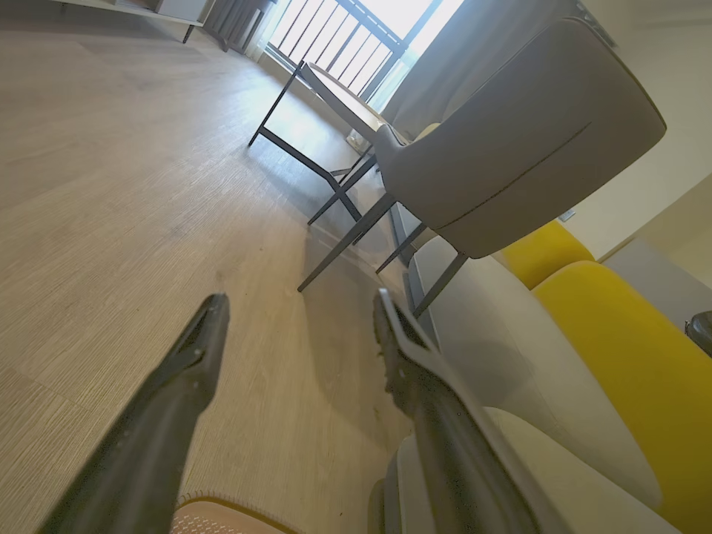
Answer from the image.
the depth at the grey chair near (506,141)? 89.3 centimeters
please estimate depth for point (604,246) 235.1 centimeters
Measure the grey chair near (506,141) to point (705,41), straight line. 303.7 centimeters
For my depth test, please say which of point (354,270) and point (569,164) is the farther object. point (354,270)
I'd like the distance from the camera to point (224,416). 67.5 centimeters
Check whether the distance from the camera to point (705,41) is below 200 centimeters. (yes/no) no
